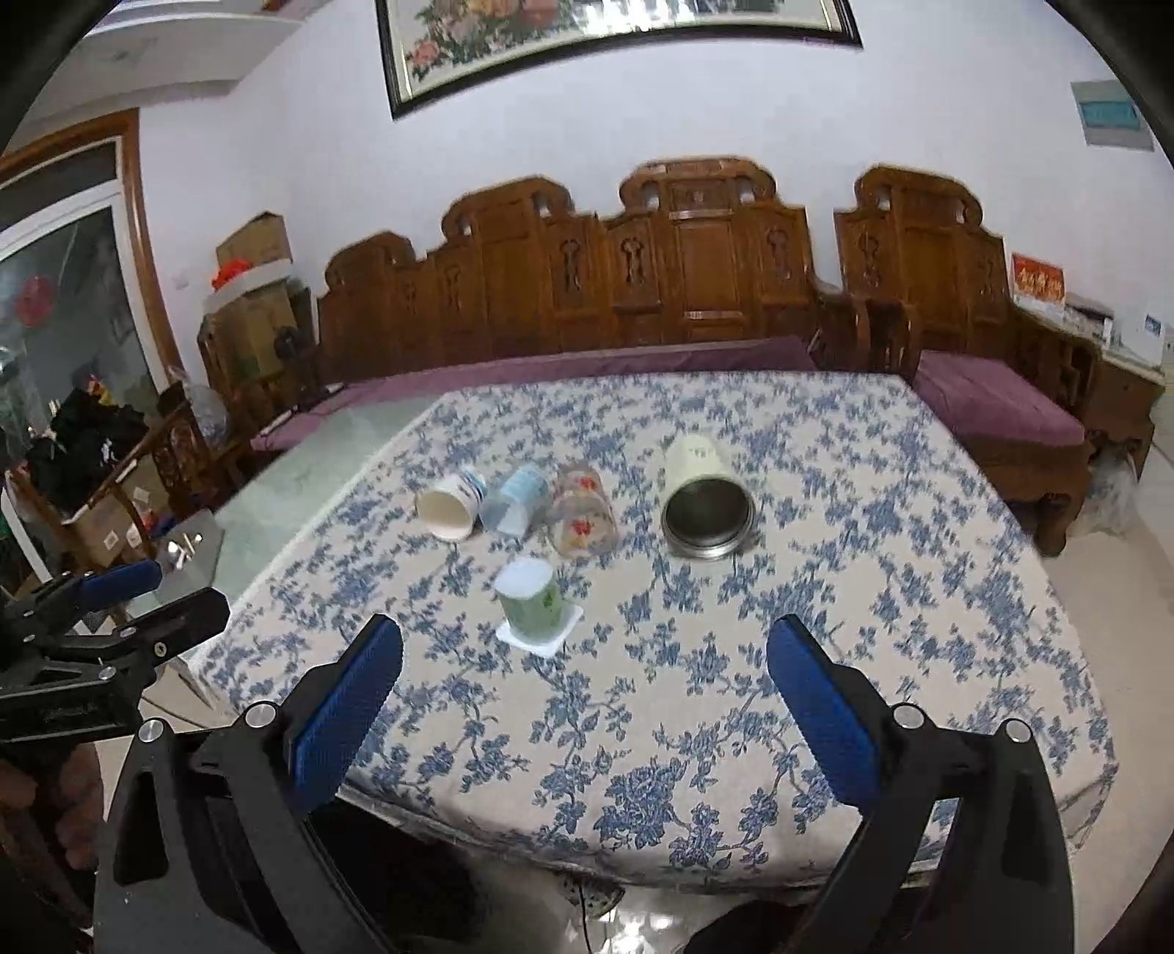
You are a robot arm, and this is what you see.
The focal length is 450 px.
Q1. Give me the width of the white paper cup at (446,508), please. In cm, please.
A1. Around 8.8 centimetres, I'd say.

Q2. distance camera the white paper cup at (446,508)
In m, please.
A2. Around 0.506 metres.

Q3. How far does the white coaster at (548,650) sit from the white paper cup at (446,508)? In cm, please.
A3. approx 22.3 centimetres

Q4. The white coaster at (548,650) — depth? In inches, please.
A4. Roughly 14.4 inches.

